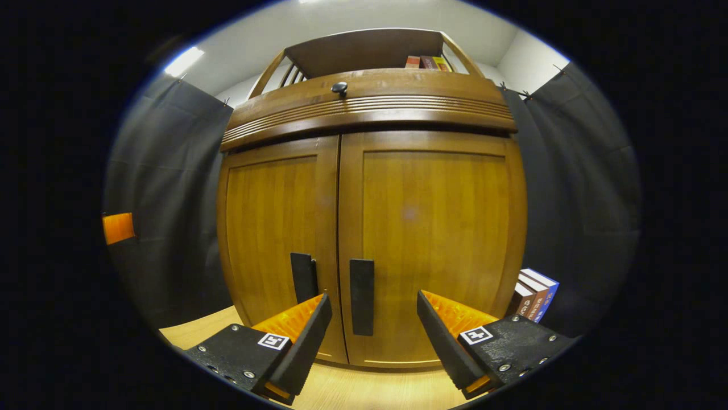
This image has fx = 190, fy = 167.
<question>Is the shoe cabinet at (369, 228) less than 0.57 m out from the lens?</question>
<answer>Yes.</answer>
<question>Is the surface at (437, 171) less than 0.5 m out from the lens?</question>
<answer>Yes.</answer>
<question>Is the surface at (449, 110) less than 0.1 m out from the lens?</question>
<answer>No.</answer>
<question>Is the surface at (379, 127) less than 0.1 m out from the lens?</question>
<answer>No.</answer>
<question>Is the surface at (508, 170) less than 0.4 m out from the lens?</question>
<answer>Yes.</answer>
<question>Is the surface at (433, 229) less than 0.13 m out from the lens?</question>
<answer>No.</answer>
